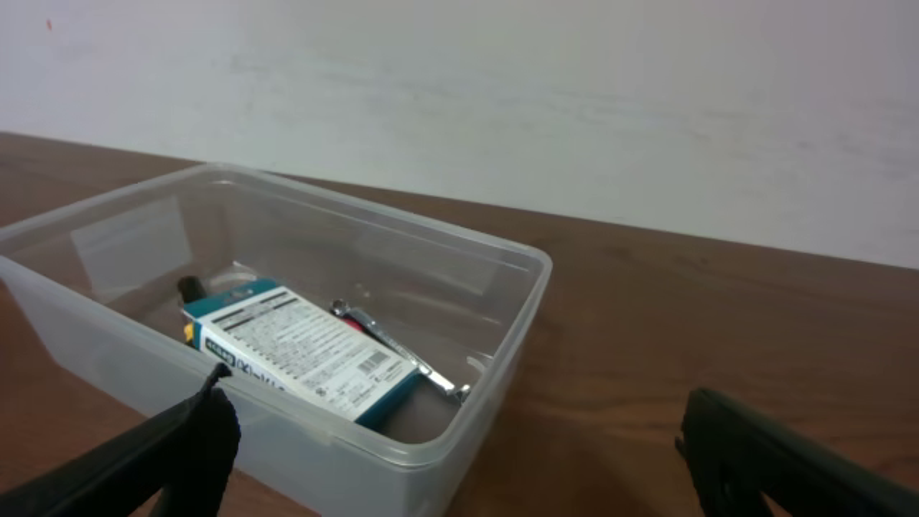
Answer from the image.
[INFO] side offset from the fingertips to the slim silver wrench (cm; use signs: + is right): -2.8
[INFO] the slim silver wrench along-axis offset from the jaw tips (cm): 21.1
